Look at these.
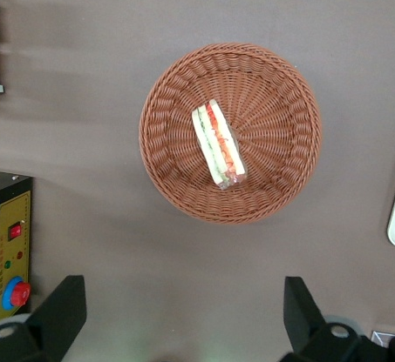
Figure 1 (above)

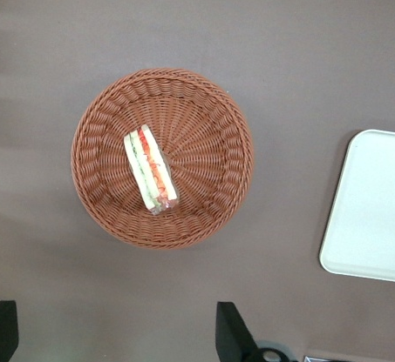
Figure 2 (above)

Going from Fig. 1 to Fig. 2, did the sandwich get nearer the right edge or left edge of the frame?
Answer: left edge
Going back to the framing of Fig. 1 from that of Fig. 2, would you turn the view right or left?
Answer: left
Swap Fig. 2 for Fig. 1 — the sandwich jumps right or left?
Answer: right
